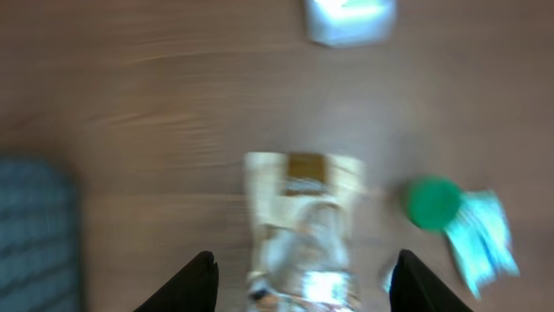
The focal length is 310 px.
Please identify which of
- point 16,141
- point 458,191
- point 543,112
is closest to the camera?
point 458,191

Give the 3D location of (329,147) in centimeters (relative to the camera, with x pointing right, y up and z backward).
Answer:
(7.7, 1.1, -44.6)

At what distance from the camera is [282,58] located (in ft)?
1.52

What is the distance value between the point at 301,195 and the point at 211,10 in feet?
1.02

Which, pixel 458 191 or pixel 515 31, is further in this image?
pixel 515 31

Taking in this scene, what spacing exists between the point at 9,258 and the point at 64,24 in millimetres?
359

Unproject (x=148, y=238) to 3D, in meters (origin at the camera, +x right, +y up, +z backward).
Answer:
(-0.186, -0.120, -0.448)

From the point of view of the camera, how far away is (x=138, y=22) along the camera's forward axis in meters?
0.48

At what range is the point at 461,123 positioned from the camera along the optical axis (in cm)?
43.9

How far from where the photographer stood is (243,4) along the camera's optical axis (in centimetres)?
47.5

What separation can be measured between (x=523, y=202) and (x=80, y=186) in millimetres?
647

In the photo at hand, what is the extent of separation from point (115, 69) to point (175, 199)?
0.22 metres

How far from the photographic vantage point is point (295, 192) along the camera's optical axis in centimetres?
42.2

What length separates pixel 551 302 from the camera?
409mm

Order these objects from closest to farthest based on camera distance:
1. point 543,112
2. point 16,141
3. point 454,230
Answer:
point 454,230 < point 543,112 < point 16,141

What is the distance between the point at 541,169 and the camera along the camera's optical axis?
0.43 metres

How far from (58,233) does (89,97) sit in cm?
20.3

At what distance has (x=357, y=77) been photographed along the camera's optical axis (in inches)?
17.86

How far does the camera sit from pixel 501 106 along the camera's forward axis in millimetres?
437

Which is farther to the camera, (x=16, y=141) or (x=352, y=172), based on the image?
(x=16, y=141)

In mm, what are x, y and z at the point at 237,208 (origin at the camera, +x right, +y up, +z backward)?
(-57, -76, -445)

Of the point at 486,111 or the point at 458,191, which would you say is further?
the point at 486,111

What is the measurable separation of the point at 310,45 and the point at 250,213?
10.38 inches
